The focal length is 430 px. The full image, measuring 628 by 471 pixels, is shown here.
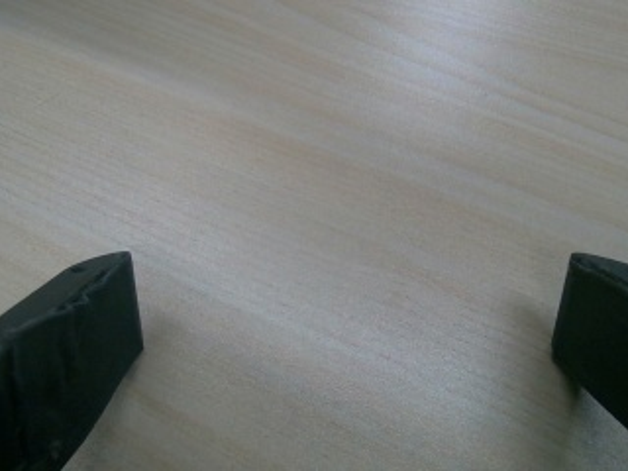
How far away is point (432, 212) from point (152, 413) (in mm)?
87

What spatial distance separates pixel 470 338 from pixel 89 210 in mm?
106

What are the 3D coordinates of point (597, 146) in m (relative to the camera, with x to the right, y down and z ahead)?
(0.086, -0.027, 0.130)

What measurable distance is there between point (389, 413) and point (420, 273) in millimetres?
35

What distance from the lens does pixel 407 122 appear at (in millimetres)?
132

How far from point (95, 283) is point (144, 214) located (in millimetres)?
49

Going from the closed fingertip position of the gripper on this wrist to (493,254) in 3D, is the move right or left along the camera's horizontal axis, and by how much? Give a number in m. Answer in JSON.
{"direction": "right", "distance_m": 0.041}

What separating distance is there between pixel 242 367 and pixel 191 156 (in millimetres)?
63

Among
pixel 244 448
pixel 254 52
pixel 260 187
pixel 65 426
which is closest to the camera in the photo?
pixel 65 426

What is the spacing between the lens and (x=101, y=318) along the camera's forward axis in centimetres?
7.2

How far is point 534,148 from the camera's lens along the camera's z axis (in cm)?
12.9

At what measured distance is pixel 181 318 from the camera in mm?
105

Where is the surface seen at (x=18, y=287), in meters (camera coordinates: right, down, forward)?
(-0.076, 0.013, 0.108)

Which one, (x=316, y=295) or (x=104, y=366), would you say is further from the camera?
(x=316, y=295)

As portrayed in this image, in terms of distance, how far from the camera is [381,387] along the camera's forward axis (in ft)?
0.326

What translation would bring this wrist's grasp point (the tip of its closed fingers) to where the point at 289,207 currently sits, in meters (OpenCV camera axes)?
(-0.013, -0.014, 0.007)

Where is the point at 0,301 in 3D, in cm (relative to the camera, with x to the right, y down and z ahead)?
(-8.0, 1.7, 10.6)

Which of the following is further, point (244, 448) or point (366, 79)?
point (366, 79)

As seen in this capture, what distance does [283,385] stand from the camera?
0.099 metres

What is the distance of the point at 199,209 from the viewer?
0.388 feet

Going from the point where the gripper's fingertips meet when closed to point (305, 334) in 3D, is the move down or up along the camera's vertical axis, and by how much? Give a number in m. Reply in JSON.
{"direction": "down", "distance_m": 0.018}

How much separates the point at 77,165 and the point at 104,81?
33 millimetres

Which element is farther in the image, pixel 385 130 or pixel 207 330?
pixel 385 130

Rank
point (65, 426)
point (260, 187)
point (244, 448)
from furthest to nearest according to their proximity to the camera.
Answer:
point (260, 187) > point (244, 448) > point (65, 426)

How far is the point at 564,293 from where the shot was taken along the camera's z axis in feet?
0.267

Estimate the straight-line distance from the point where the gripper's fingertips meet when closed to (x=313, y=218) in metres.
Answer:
0.014

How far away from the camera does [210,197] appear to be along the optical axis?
12.0 cm
